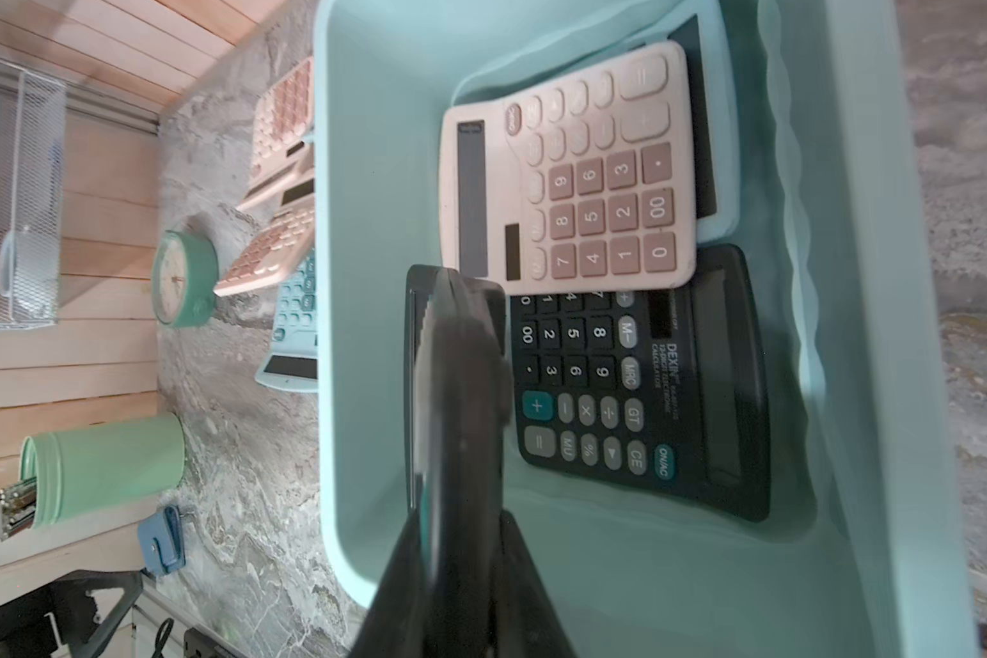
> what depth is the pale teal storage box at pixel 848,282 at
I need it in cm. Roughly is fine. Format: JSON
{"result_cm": 11}
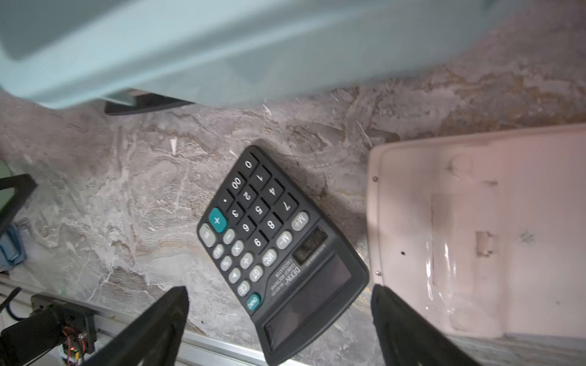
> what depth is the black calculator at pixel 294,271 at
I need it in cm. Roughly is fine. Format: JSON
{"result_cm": 17}
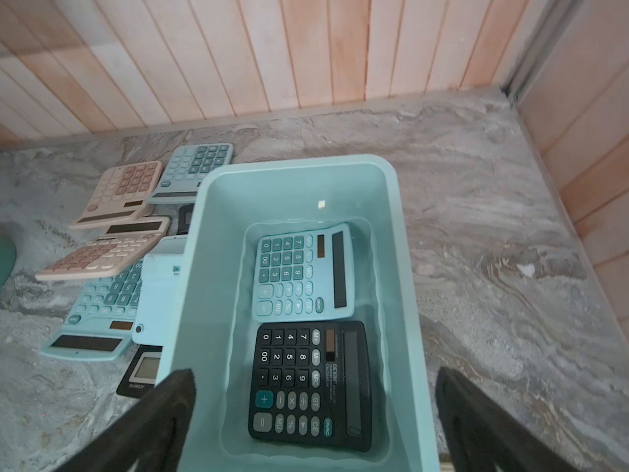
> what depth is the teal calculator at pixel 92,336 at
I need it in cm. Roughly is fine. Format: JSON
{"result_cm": 36}
